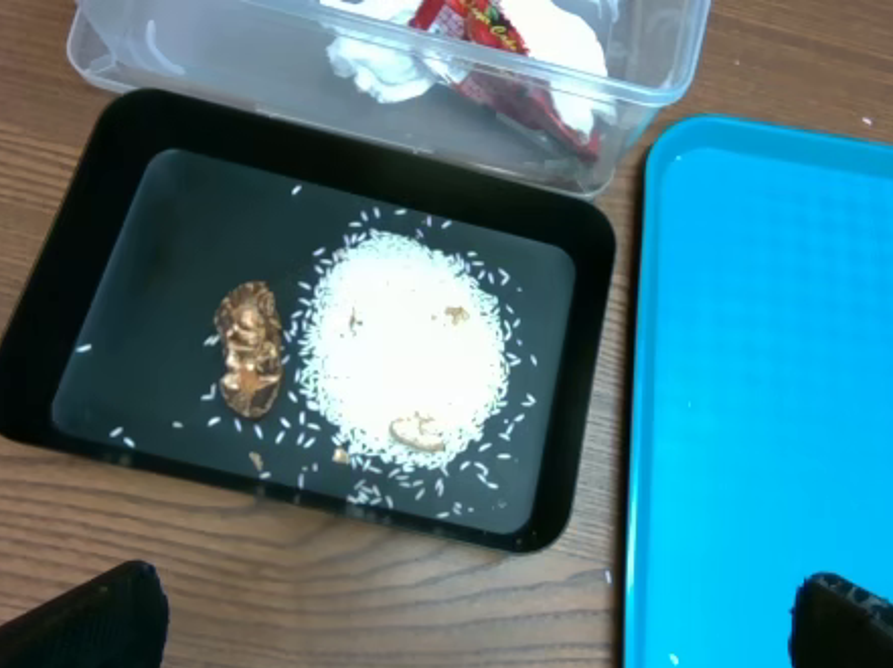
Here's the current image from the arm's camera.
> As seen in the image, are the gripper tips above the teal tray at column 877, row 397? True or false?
false
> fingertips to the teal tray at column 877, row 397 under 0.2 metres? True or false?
false
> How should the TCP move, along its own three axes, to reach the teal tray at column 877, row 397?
0.233 metres right, 0.114 metres down, 0.267 metres forward
